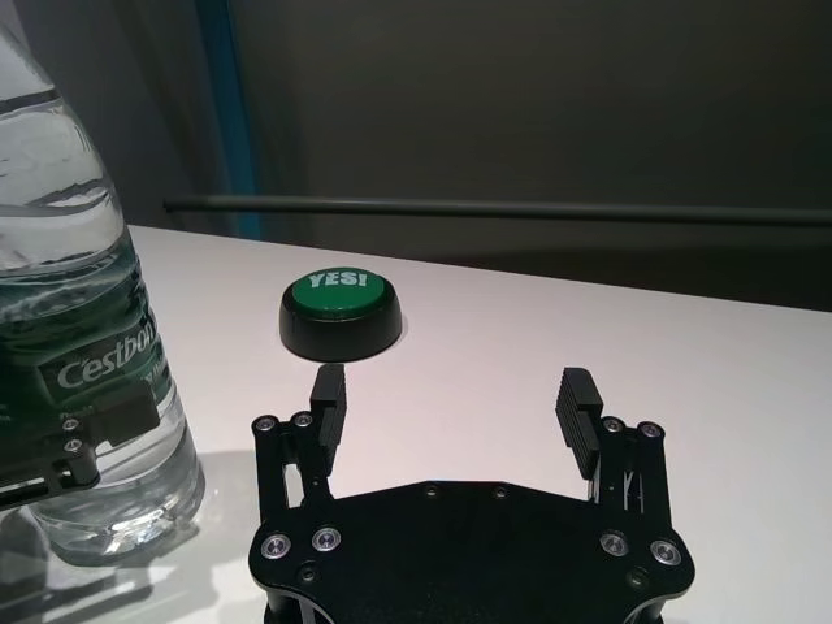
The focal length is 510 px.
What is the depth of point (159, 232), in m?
0.567
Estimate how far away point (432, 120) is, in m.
0.843
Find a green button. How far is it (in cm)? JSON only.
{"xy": [342, 293], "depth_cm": 34.9}
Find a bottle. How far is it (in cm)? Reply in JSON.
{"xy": [79, 337], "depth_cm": 16.1}
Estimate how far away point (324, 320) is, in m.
0.332
